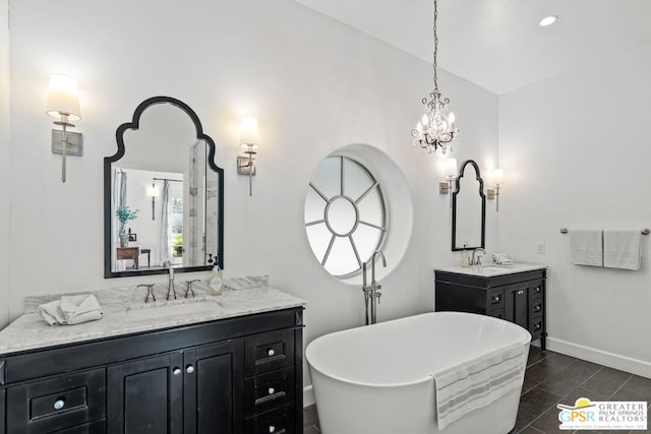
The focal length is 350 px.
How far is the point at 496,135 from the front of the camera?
441 centimetres

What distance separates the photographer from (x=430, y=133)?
2.37 meters

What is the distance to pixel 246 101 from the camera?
2.49 meters

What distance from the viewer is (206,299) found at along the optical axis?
7.06 ft

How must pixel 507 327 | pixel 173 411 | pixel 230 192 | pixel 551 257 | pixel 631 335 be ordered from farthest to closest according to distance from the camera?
pixel 551 257
pixel 631 335
pixel 507 327
pixel 230 192
pixel 173 411

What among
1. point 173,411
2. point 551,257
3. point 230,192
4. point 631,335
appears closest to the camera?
point 173,411

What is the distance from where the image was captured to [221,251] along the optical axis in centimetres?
236

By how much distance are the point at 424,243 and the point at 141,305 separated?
8.57ft

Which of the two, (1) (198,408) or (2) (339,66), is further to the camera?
(2) (339,66)

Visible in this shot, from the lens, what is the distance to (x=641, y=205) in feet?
10.8

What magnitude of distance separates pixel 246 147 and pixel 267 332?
126 cm

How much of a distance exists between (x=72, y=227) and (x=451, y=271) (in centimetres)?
313

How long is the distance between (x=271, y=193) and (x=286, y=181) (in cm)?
16

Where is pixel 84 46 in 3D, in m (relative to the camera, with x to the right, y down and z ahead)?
(-1.34, -0.95, 1.97)

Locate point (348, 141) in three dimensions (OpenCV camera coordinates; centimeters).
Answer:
(20, -65, 304)

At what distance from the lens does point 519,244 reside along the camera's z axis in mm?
4250

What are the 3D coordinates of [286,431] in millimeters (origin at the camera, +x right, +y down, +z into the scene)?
(-224, 1228, 2020)

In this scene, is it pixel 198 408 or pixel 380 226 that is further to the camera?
pixel 380 226

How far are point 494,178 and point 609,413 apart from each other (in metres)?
2.53

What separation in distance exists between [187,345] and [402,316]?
2.18m

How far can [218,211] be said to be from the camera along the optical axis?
235 cm

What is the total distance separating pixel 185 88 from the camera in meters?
2.26

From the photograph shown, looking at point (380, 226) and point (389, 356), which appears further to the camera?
point (380, 226)
